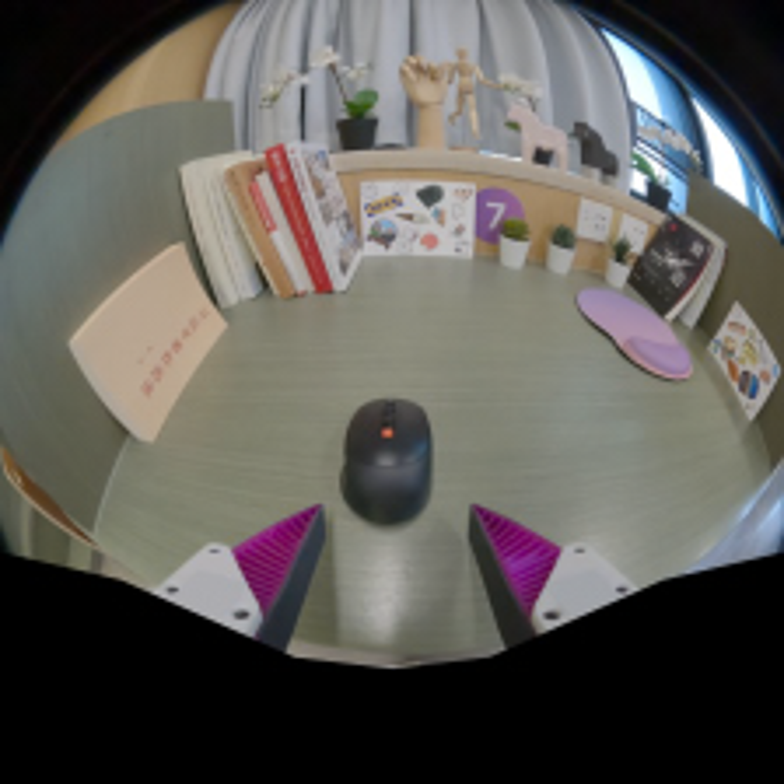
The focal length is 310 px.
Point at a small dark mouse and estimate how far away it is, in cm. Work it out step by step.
Position in the image: (386, 470)
Edge pixels: (348, 460), (428, 460)
Size in the image = 428 - 348 = 80 px
Physical size ≈ 5.6 cm
Distance = focal length * physical size / size in the image = 310 * 5.6 / 80 = 21.7 cm
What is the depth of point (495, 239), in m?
0.523
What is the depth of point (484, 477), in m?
0.227
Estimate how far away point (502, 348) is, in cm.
34.0
